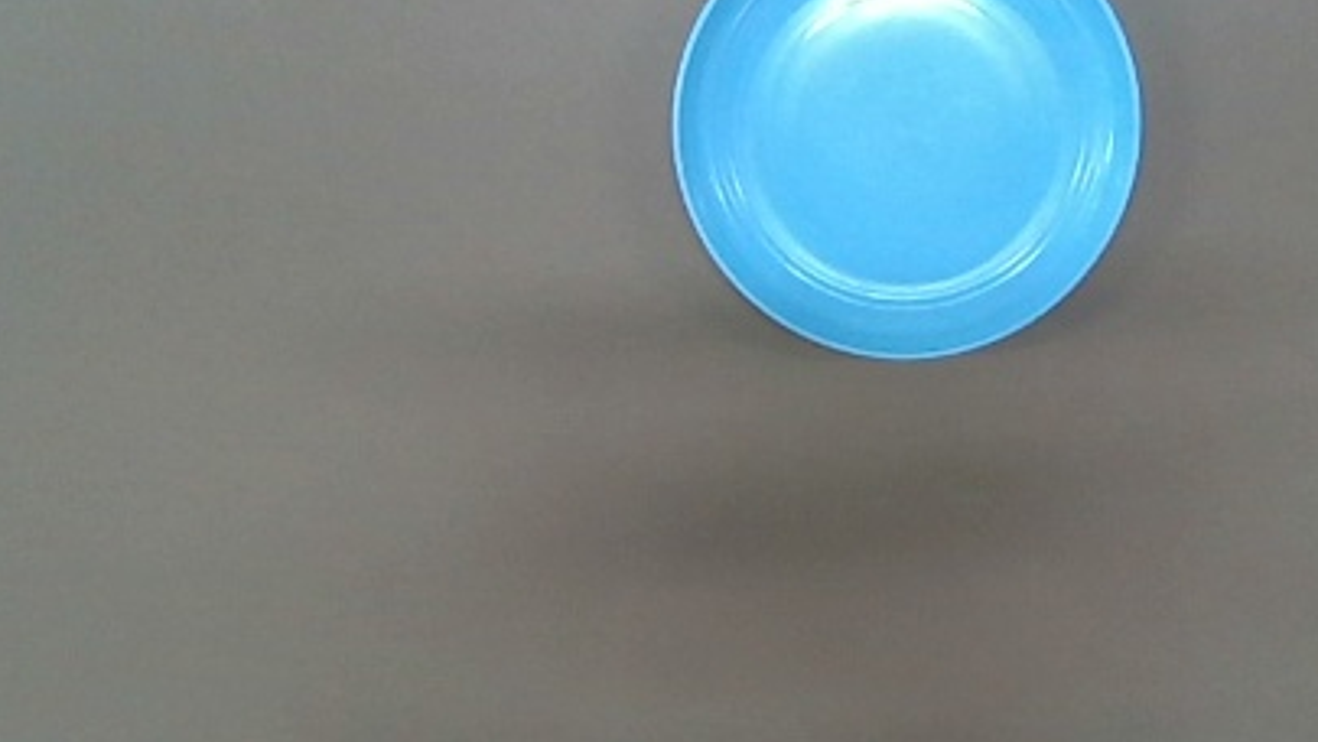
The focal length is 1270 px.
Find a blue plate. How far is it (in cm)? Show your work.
Pixel: (912, 82)
Edges: (675, 123), (1137, 123)
Span in the image = 1137 − 675 = 462 px
Physical span ≈ 19.5 cm
Depth = focal length × physical span ÷ span in the image = 1270 × 19.5 ÷ 462 = 53.6 cm
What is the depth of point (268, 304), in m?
0.588
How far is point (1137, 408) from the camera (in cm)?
58.5
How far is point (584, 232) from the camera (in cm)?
57.4
